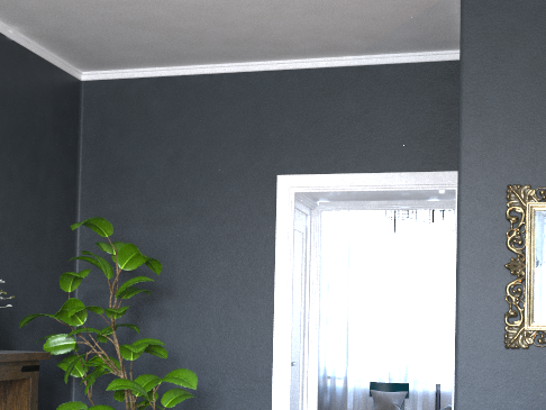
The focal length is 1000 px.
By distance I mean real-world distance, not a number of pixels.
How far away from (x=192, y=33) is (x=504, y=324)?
2412mm

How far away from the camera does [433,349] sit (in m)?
10.4

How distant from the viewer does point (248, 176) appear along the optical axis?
6336mm

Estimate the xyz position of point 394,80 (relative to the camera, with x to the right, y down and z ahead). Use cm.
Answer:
(73, -75, 621)

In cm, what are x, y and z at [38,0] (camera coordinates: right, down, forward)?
(-122, -106, 522)

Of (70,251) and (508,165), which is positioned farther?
(70,251)

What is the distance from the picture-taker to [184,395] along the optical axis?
17.2ft

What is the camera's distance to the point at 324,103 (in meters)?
6.29

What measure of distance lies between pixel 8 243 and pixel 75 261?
94 centimetres

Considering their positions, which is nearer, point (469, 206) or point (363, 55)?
point (469, 206)

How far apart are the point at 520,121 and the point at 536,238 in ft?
1.84

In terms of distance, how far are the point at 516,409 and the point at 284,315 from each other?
1.80m

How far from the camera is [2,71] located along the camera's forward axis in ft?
18.4

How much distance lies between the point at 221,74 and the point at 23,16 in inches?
57.0

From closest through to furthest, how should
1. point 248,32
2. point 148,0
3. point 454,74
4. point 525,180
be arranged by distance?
point 525,180, point 148,0, point 248,32, point 454,74

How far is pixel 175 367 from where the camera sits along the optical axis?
20.6 feet

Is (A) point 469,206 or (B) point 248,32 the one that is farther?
(B) point 248,32

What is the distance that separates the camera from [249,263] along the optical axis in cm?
626

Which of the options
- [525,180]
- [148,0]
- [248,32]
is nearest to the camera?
[525,180]

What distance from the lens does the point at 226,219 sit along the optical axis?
6.34m

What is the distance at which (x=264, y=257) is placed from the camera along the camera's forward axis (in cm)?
625

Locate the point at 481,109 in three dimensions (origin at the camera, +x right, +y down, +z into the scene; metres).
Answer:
(0.99, -0.45, 4.93)

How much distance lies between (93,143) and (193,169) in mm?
728
